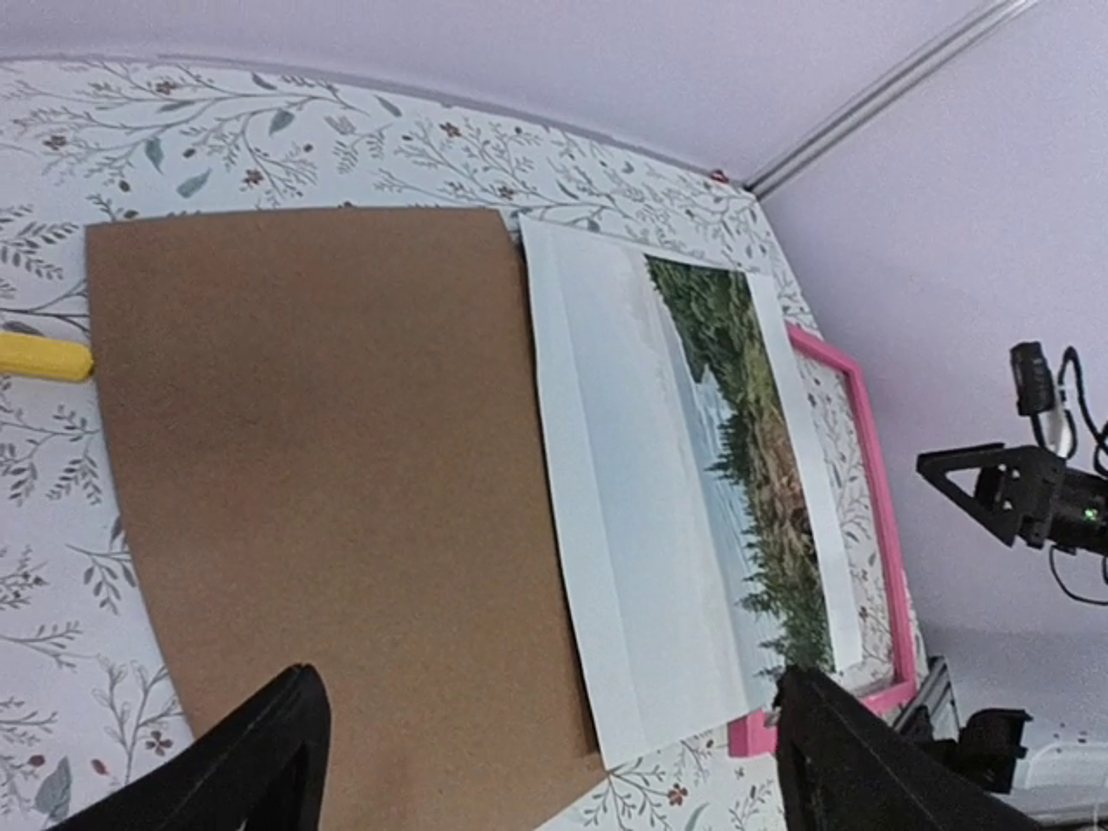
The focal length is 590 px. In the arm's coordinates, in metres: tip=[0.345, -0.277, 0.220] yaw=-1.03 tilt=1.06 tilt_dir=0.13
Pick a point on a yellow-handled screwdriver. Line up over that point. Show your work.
Yellow-handled screwdriver: at (37, 355)
Where the gripper would land: (301, 681)
Error right in the image ≈ -0.168 m
Error up in the image ≈ 0.125 m
Image right, in the arm's axes = (cos(yaw), sin(yaw)) = (cos(-1.03), sin(-1.03)) = (0.515, -0.857)
Image up, in the arm's axes = (-sin(yaw), cos(yaw)) = (0.857, 0.515)
Move = error right × image right + error up × image up = -0.168 × (0.515, -0.857) + 0.125 × (0.857, 0.515) = (0.021, 0.208) m
Target = tip + move = (0.345, -0.277) + (0.021, 0.208) = (0.366, -0.069) m
Length of the move = √(0.021² + 0.208²) = 0.209 m
Lined up before moving (within 0.02 m)? 0.209 ≥ 0.02, so no
